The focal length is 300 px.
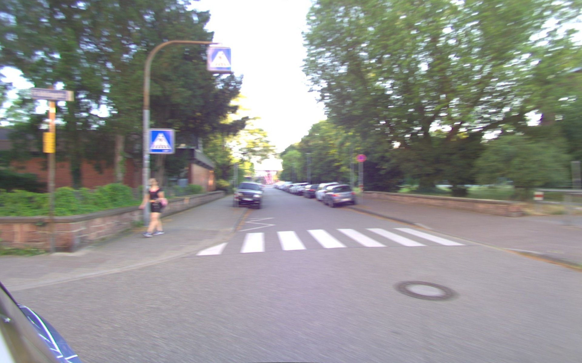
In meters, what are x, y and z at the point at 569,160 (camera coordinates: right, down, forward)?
(11.23, -0.79, 11.99)

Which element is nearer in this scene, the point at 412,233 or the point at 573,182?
the point at 412,233

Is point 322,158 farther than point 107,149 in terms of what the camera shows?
Yes

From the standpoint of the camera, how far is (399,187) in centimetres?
3023

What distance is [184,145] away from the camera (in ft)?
65.4

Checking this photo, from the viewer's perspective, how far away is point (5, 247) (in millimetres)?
6216

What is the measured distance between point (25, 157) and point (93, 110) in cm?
324

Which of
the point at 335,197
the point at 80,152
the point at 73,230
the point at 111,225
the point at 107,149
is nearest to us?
the point at 73,230

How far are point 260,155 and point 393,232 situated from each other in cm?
3100

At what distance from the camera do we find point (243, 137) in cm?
3892

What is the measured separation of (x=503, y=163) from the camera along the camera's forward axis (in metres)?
12.3

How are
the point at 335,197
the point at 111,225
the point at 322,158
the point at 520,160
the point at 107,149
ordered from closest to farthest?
the point at 111,225, the point at 520,160, the point at 107,149, the point at 335,197, the point at 322,158

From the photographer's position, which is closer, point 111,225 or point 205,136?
point 111,225

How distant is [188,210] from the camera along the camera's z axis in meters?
16.6

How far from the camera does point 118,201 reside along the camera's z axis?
9585mm

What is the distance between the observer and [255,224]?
12.1m

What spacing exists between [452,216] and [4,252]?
13.5 meters

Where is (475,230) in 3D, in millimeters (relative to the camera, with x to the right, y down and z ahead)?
(5746, 1482, 9179)

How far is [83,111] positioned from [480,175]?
1777cm

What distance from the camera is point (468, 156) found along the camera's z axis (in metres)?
16.6

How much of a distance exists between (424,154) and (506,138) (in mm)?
4989

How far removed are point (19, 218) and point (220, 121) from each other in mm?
13811

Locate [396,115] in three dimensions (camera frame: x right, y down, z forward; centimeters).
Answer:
(653, -377, 1799)
